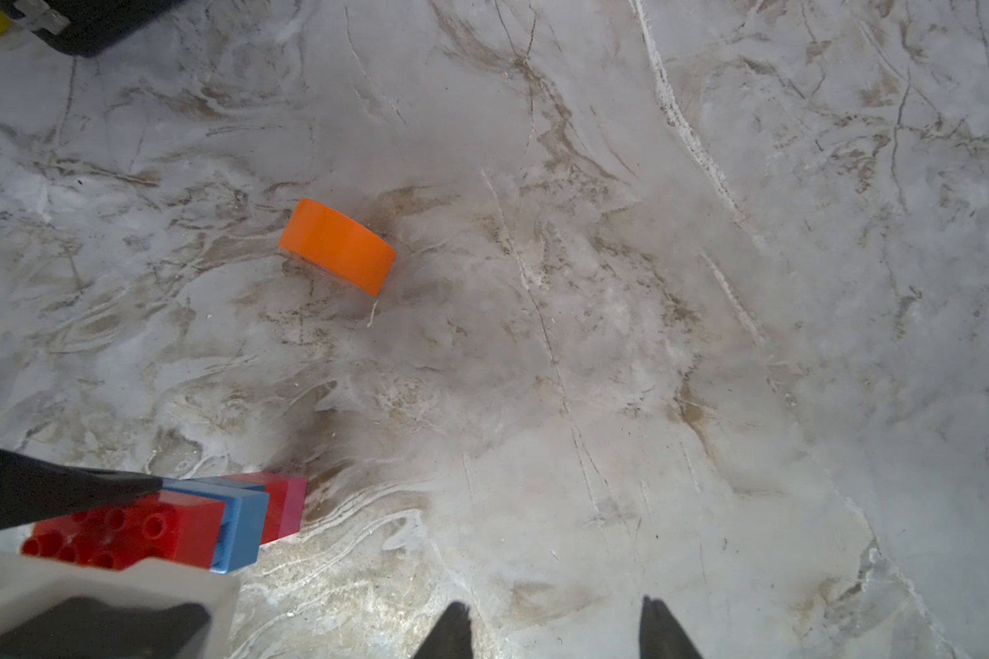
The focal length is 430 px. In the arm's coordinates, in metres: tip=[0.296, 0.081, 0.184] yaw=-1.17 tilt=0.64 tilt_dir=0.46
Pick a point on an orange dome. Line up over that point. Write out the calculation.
Orange dome: pixel (340, 248)
Going straight down, the gripper lands at: (571, 519)
Gap right in the picture ~ -0.139 m
Gap up in the picture ~ 0.148 m
Picture right, in the arm's axes = (cos(yaw), sin(yaw)) = (cos(-1.17), sin(-1.17)) = (0.390, -0.921)
Picture up, in the arm's axes = (-sin(yaw), cos(yaw)) = (0.921, 0.390)
Move = gap right * picture right + gap up * picture up = -0.139 * (0.390, -0.921) + 0.148 * (0.921, 0.390) = (0.082, 0.186) m
New position = tip + move = (0.296, 0.081) + (0.082, 0.186) = (0.378, 0.267) m
Distance to move = sqrt(0.082**2 + 0.186**2) = 0.203 m
Lined up before the move (within 0.02 m)? 0.203 >= 0.02, so no
